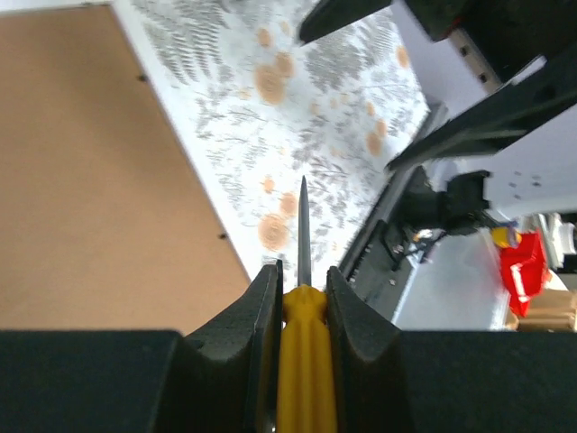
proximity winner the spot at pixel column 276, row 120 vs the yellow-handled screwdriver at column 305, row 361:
the yellow-handled screwdriver at column 305, row 361
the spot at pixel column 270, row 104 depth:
46 cm
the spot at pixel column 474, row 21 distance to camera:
21 cm
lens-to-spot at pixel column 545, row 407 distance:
3 cm
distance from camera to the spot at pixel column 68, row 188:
28 cm
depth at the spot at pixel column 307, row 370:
9 cm
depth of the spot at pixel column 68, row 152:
28 cm
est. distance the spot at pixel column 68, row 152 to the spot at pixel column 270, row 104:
24 cm
